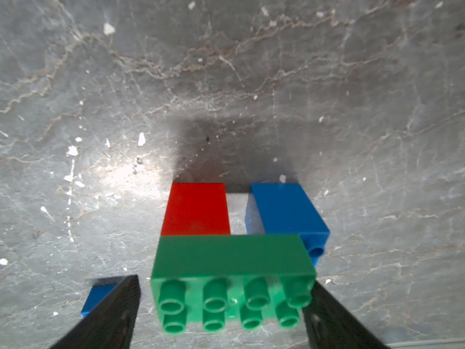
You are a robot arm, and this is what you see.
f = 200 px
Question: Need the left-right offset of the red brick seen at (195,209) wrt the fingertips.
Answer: From here, 1.5 cm to the left.

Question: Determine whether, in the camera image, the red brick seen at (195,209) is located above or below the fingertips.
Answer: The red brick seen at (195,209) appears above the fingertips in the camera image.

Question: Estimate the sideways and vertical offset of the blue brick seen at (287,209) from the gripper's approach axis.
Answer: The alignment correction needed for the blue brick seen at (287,209) in the gripper frame is 3.4 cm to the right and 2.4 cm up.

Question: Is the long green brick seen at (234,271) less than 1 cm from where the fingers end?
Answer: No

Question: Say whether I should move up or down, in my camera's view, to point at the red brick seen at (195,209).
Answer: Shift up, then it points at the red brick seen at (195,209).

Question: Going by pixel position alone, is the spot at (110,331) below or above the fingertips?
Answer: The spot at (110,331) appears below the fingertips in the picture.

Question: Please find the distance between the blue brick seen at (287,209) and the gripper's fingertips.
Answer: I'd put it at 4.8 cm.

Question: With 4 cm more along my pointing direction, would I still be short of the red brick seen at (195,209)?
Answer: No

